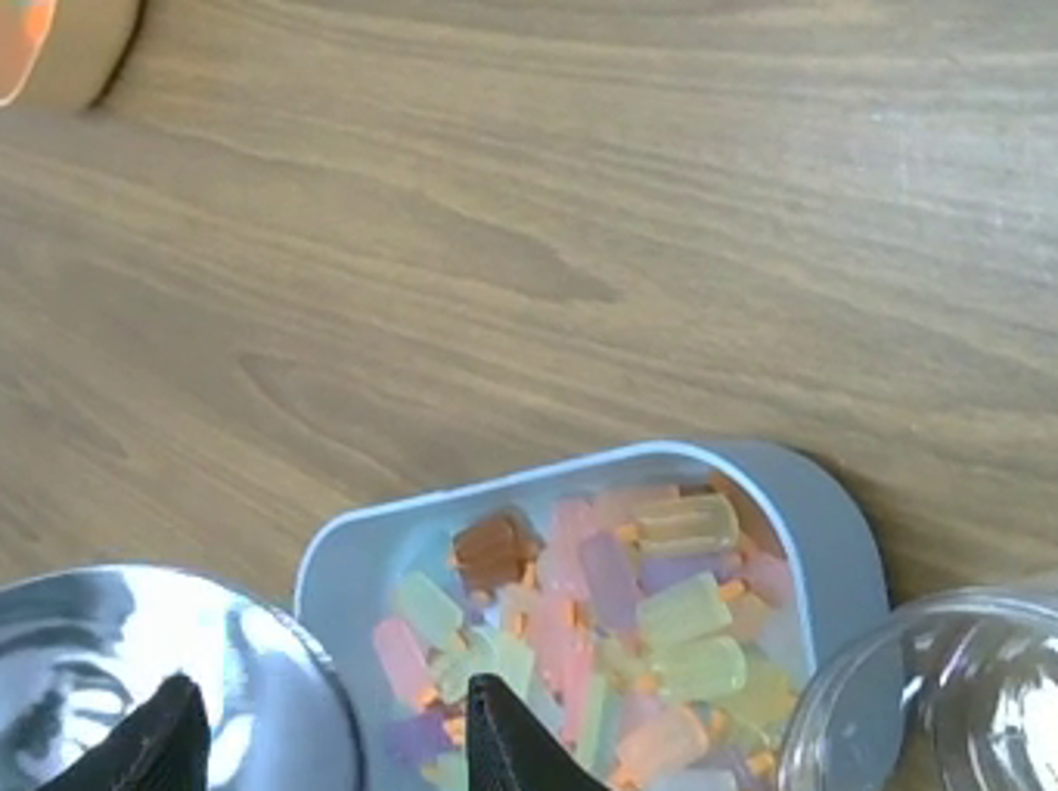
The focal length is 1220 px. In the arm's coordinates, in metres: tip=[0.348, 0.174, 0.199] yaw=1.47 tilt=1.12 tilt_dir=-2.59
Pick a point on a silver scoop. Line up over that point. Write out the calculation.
Silver scoop: pixel (38, 665)
Going straight down, the gripper lands at: (899, 597)
Offset right in the image ~ -0.085 m
Offset up in the image ~ -0.008 m
Image right, in the arm's axes = (cos(yaw), sin(yaw)) = (cos(1.47), sin(1.47)) = (0.101, 0.995)
Image up, in the arm's axes = (-sin(yaw), cos(yaw)) = (-0.995, 0.101)
Move = offset right * image right + offset up * image up = -0.085 * (0.101, 0.995) + (-0.008) * (-0.995, 0.101) = (-0.001, -0.085) m
Goal = tip + move = (0.348, 0.174) + (-0.001, -0.085) = (0.347, 0.089) m
Distance to move = sqrt((-0.001)**2 + (-0.085)**2) = 0.085 m
Lined up before the move (within 0.02 m)? 0.085 >= 0.02, so no
